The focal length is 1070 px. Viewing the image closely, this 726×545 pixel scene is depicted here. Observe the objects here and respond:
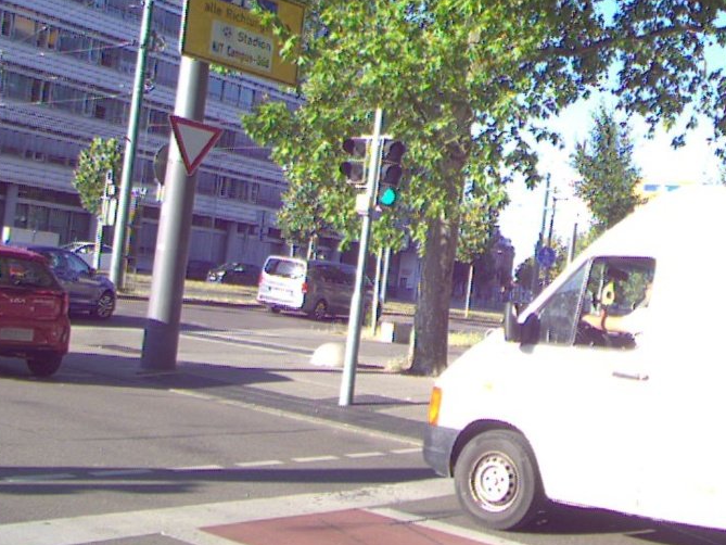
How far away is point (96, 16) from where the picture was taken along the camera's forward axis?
70.9 metres

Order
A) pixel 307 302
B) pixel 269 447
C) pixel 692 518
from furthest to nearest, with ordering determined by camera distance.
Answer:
pixel 307 302, pixel 269 447, pixel 692 518

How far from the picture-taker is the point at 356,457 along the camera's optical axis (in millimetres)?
10149

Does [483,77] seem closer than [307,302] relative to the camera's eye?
Yes

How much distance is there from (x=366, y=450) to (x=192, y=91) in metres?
68.8

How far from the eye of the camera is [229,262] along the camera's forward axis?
269 ft

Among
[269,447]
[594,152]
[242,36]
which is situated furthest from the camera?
[594,152]

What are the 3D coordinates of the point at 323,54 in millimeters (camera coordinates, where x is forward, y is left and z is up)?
(15158, 485, 2900)

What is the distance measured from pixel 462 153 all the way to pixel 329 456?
27.6 ft

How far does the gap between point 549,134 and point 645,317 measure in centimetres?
902

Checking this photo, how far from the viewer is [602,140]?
37999 millimetres

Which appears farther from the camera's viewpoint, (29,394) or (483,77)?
(483,77)

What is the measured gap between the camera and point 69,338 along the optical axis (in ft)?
43.1

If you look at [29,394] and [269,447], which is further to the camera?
[29,394]

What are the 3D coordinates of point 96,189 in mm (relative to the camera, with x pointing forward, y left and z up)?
(50895, 11868, 3566)

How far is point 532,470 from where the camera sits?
7271 millimetres

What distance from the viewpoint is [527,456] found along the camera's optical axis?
7.29 m

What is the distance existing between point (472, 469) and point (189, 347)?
469 inches

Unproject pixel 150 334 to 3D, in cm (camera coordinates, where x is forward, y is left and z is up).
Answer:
(2205, 414, -120)

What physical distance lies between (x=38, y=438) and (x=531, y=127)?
9010mm

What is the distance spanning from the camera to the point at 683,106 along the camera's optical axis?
17.7m

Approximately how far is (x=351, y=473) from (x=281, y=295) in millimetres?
24840

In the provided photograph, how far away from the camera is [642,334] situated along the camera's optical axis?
7.15 metres
